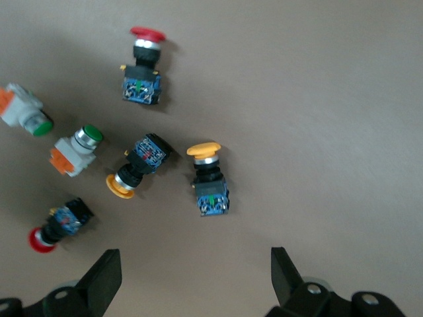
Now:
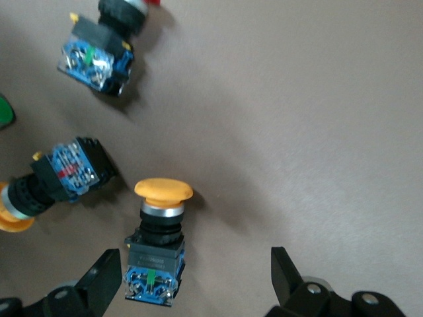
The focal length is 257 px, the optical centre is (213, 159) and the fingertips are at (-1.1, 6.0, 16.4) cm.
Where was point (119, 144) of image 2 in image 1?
[168, 132]
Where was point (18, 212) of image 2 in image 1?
[127, 186]
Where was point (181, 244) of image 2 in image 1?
[222, 177]
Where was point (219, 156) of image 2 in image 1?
[230, 121]
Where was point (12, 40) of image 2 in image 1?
[87, 91]
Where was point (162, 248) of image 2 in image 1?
[213, 181]
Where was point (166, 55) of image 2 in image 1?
[179, 69]
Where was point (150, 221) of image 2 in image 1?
[201, 168]
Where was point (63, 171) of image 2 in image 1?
[145, 155]
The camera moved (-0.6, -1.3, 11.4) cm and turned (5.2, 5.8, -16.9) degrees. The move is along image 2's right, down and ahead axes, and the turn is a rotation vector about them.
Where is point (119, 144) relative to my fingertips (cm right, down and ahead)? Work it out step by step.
Match in image 1: (168, 132)
Lens distortion: small
Corrected for the turn = (168, 132) rotated by (-5.2, -5.8, 16.9) degrees = (148, 139)
Parallax in x = 148 - 119 = 29 px
Pixels from centre = 148 - 213 = -65 px
Depth = (focal length × move right - pixels from centre × move ahead) / parallax = (257 × (-0.6) - (-65) × 11.4) / 29 = (-154.2 - (-741)) / 29 = 586.8 / 29 = 20.2 cm
Right of the camera = (x - centre x) × depth / focal length = (119 - 213) × 20.2 / 257 = -7.4 cm
Down from the camera = (y - centre y) × depth / focal length = (144 - 159) × 20.2 / 257 = -1.2 cm
Offset = (right, down, depth) - fingertips = (-7.4, -1.2, 20.2) - (-1.1, 6.0, 16.4) = (-6.3, -7.2, 3.8) cm
Between the fingers? no
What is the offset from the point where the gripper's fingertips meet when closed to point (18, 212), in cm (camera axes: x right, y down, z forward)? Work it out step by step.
Match in image 1: (127, 186)
Lens distortion: small
Corrected for the turn = (127, 186) rotated by (-5.2, -5.8, 16.9) degrees = (88, 180)
Parallax in x = 88 - 18 = 70 px
Pixels from centre = 88 - 213 = -125 px
Depth = (focal length × move right - pixels from centre × move ahead) / parallax = (257 × (-0.6) - (-125) × 11.4) / 70 = (-154.2 - (-1425)) / 70 = 1270.8 / 70 = 18.2 cm
Right of the camera ≈ -14.0 cm
Down from the camera ≈ 3.8 cm
Offset = (right, down, depth) - fingertips = (-14.0, 3.8, 18.2) - (-1.1, 6.0, 16.4) = (-12.9, -2.2, 1.8) cm
Between the fingers? no
